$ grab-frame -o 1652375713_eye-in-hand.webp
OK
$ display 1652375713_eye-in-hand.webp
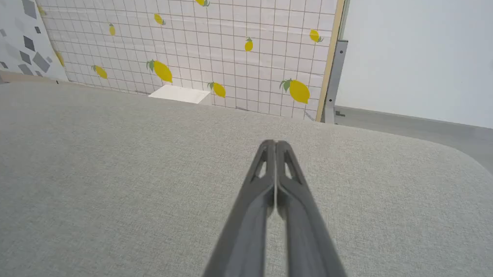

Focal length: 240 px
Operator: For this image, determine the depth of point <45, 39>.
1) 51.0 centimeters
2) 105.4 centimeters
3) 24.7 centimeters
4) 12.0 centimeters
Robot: 2) 105.4 centimeters
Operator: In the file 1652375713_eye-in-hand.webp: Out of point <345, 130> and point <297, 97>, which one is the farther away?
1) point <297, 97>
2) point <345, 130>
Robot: 1) point <297, 97>
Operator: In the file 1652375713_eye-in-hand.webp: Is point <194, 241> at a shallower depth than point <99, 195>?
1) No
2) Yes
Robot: 2) Yes
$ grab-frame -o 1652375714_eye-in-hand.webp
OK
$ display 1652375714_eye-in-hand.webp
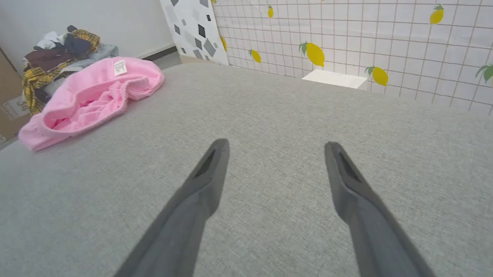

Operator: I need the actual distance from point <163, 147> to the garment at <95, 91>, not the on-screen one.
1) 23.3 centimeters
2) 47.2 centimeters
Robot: 1) 23.3 centimeters
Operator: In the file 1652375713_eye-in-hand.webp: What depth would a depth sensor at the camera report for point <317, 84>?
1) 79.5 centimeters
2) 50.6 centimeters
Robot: 1) 79.5 centimeters
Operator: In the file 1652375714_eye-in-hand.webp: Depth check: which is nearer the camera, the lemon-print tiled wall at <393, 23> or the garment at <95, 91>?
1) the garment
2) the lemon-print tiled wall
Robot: 1) the garment
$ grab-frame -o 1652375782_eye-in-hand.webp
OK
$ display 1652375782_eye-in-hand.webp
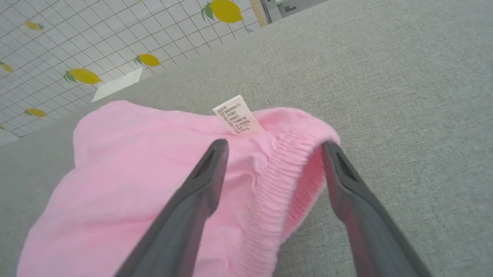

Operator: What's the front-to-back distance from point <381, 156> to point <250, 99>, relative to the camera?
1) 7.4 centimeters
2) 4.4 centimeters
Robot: 1) 7.4 centimeters
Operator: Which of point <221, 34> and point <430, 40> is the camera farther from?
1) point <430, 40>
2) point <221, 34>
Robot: 2) point <221, 34>
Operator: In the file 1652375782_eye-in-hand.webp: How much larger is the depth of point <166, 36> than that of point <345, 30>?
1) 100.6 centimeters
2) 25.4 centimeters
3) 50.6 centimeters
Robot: 3) 50.6 centimeters
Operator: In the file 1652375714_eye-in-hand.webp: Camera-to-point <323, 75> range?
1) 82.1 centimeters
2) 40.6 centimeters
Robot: 1) 82.1 centimeters
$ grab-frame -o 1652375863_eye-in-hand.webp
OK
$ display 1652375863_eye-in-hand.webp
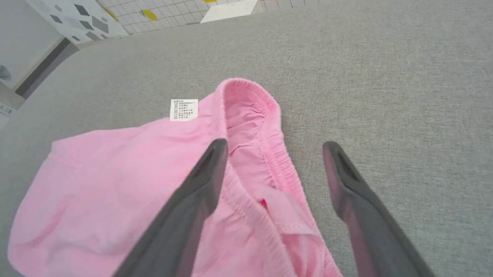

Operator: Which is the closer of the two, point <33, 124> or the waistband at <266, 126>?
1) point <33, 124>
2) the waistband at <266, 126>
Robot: 2) the waistband at <266, 126>
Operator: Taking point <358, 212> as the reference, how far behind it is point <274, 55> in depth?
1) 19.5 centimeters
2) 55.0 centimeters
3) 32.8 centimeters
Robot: 1) 19.5 centimeters
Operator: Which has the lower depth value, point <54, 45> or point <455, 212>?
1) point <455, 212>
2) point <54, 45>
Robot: 1) point <455, 212>
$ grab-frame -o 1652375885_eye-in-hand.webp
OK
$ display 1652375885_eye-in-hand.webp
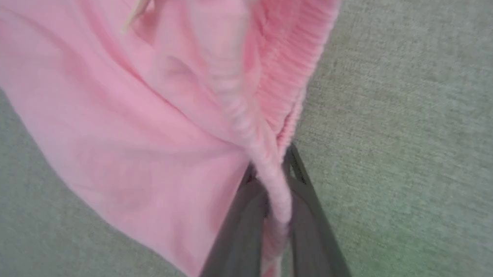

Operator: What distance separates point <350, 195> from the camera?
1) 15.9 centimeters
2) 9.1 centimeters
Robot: 2) 9.1 centimeters
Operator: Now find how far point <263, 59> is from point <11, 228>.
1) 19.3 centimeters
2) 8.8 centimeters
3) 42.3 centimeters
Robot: 1) 19.3 centimeters
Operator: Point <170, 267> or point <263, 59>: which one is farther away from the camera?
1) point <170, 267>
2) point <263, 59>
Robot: 1) point <170, 267>
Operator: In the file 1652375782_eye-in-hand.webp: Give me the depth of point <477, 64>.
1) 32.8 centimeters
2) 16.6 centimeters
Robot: 2) 16.6 centimeters
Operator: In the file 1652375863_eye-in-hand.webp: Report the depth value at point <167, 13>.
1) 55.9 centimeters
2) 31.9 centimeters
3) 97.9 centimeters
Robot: 3) 97.9 centimeters
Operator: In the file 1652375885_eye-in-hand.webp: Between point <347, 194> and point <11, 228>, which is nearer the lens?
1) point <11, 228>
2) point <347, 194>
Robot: 2) point <347, 194>
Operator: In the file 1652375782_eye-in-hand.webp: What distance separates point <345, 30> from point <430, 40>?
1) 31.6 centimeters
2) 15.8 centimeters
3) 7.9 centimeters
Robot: 3) 7.9 centimeters
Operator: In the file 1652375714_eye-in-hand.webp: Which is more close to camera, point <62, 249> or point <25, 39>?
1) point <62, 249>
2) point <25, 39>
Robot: 1) point <62, 249>
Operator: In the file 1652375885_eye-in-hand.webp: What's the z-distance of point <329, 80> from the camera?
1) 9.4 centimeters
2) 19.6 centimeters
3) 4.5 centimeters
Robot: 1) 9.4 centimeters
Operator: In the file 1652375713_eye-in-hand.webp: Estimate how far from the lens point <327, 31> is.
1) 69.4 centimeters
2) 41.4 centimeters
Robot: 1) 69.4 centimeters
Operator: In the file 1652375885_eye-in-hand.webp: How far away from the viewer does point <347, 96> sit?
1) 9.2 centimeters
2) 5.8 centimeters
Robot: 1) 9.2 centimeters
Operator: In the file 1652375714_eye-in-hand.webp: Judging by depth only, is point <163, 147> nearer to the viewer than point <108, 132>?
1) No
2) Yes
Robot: 2) Yes
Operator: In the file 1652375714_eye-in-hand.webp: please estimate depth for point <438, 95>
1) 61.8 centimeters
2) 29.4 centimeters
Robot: 1) 61.8 centimeters
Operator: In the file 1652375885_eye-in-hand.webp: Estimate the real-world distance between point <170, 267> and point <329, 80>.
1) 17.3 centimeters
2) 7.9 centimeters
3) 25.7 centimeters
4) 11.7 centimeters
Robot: 4) 11.7 centimeters
